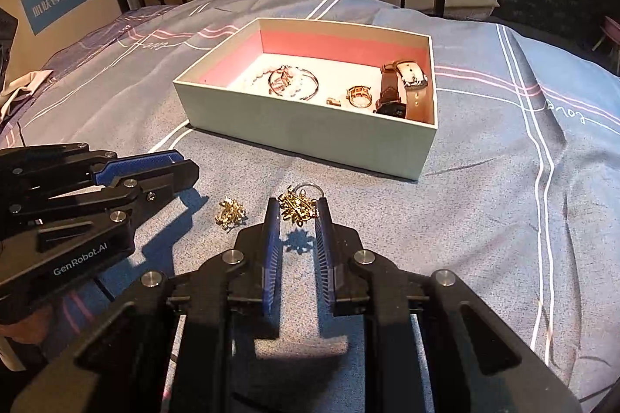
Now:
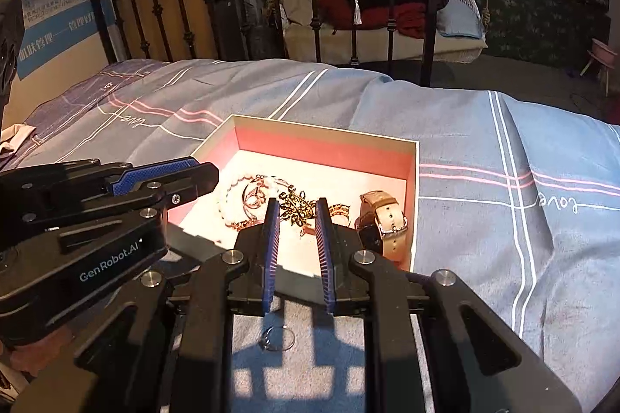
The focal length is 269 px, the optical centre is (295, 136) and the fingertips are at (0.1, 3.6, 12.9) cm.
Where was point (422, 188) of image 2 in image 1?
[437, 82]
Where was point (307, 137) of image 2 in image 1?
[327, 34]
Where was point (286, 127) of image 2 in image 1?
[309, 25]
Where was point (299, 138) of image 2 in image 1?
[320, 36]
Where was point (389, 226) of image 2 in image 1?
[411, 78]
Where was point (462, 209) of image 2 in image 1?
[475, 101]
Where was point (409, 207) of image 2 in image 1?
[427, 75]
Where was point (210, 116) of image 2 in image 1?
[234, 29]
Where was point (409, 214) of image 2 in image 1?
[428, 78]
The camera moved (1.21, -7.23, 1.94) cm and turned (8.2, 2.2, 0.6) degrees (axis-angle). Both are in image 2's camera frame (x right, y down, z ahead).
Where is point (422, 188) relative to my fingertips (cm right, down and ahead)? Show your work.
Same point in image 1: (437, 82)
Lens distortion: too large to triangulate
Estimated depth ≈ 24.0 cm
Right of the camera ≈ 12.6 cm
Down from the camera ≈ 5.1 cm
From the fingertips = (right, down, depth) - fingertips = (12.6, 5.1, 24.0) - (0.1, 3.6, 12.9) = (12.5, 1.5, 11.1) cm
Between the fingers? no
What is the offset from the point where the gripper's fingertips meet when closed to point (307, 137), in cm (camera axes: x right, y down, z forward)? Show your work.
Same point in image 1: (327, 34)
Lens distortion: too large to triangulate
Estimated depth ≈ 27.2 cm
Right of the camera = (x - centre x) × depth / focal length = (307 - 295) × 27.2 / 269 = 1.2 cm
Down from the camera = (y - centre y) × depth / focal length = (137 - 136) × 27.2 / 269 = 0.1 cm
From the fingertips = (right, down, depth) - fingertips = (1.2, 0.1, 27.2) - (0.1, 3.6, 12.9) = (1.1, -3.5, 14.3) cm
Between the fingers? no
